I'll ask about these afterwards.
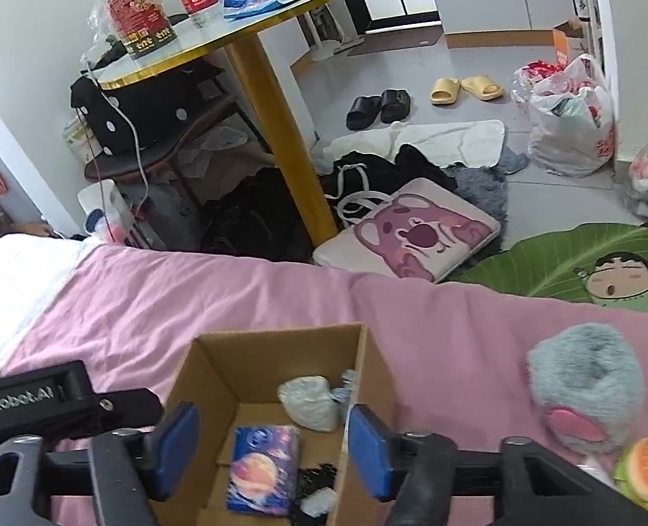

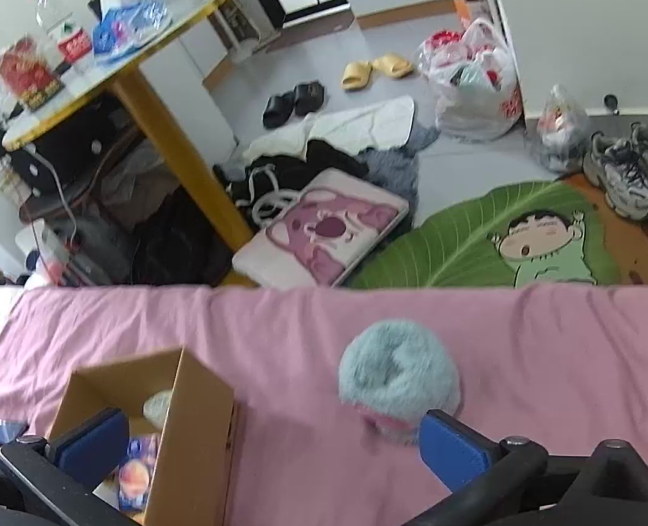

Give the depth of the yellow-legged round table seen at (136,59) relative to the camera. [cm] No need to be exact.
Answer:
Approximately 60cm.
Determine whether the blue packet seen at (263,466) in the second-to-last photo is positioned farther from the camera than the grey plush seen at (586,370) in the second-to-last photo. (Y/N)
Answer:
Y.
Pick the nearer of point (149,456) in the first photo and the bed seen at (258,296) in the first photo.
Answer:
Point (149,456) in the first photo.
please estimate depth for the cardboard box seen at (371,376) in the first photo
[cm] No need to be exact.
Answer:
Approximately 30cm.
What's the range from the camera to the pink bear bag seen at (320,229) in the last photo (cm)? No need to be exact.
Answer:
Approximately 109cm.
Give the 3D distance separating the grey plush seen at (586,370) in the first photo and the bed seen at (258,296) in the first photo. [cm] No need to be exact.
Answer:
Approximately 34cm.
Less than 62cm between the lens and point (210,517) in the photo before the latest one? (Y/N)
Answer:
Y.
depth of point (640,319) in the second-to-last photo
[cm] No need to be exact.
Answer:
Approximately 33cm.
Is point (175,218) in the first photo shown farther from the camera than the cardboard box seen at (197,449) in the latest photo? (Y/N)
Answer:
Y.
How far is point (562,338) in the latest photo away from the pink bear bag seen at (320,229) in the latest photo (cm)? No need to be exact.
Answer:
Approximately 80cm.
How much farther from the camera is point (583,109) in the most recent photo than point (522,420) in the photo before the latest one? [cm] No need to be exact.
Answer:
67cm.
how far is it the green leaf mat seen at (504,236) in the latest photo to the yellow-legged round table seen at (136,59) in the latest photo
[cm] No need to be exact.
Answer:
Approximately 84cm.
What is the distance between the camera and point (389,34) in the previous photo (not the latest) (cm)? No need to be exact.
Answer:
Approximately 269cm.
